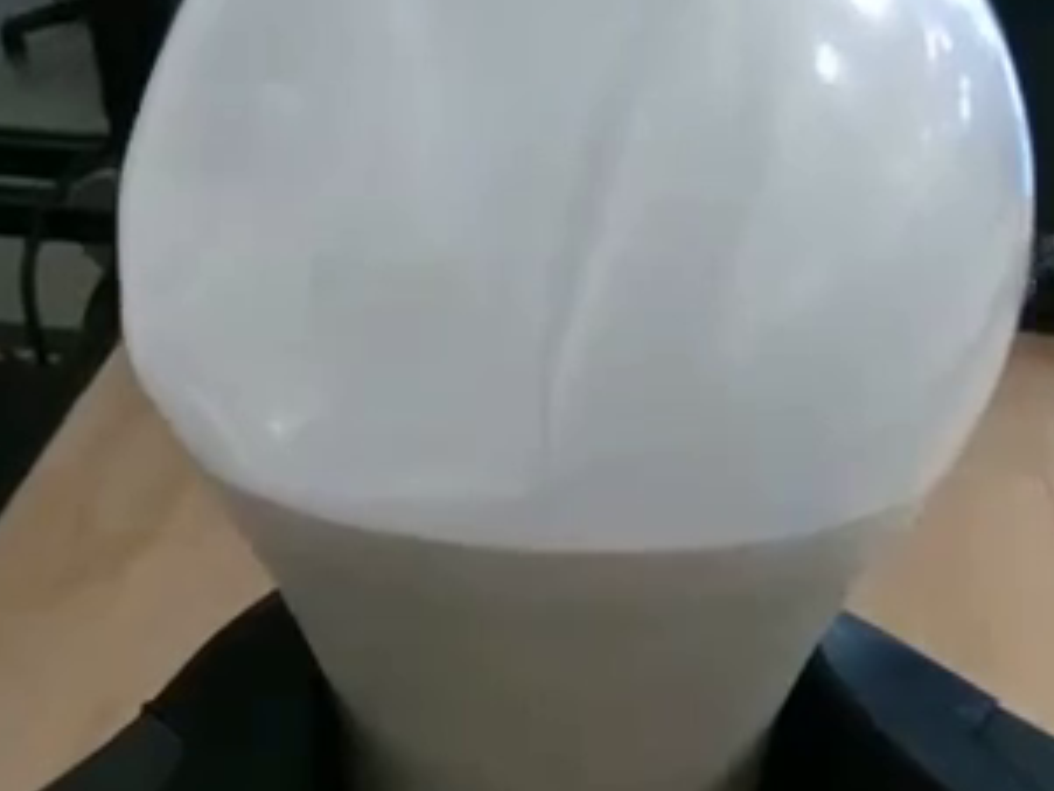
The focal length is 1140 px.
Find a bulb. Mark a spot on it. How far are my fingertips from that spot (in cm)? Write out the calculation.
Where the fingertips would meet: at (580, 629), depth ≈ 10.9 cm
Bulb: at (572, 208), depth ≈ 6.3 cm
Ahead = object depth − fingertip depth = 6.3 − 10.9 = -4.6 cm
Right of the fingertips ≈ -0.5 cm
Down from the fingertips ≈ -3.1 cm
Distance = √(ahead² + right² + down²) = √((-4.6)² + (-0.5)² + (-3.1)²) = 5.6 cm
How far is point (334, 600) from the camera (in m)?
0.071
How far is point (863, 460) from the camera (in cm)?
6.5
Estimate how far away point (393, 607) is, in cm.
6.8
